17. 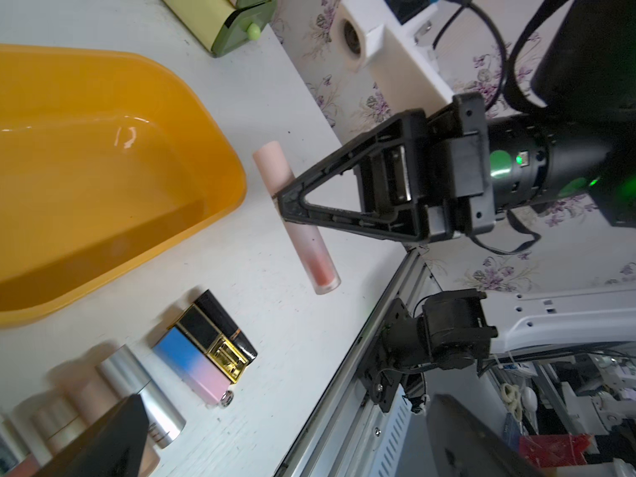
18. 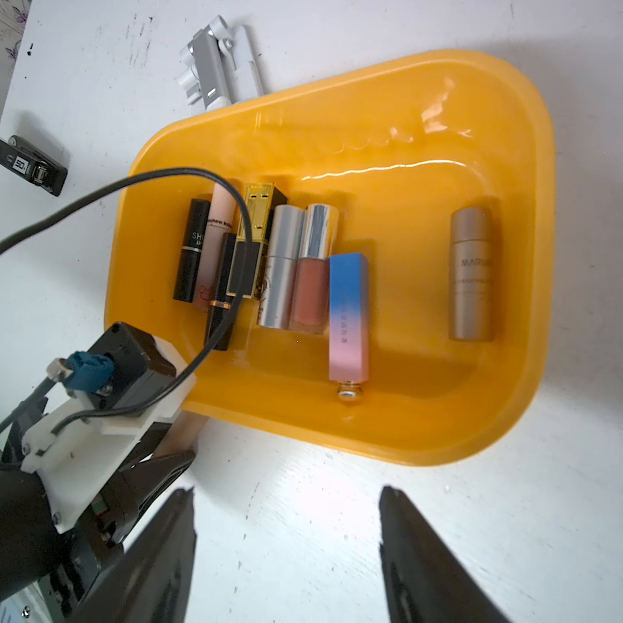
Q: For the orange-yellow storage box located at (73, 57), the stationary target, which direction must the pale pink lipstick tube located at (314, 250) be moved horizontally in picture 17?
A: left
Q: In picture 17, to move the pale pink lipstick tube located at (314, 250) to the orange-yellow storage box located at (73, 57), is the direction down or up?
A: up
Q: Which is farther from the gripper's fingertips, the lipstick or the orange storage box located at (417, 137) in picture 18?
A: orange storage box
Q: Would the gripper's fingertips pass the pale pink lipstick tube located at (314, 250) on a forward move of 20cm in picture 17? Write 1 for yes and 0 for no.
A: 1
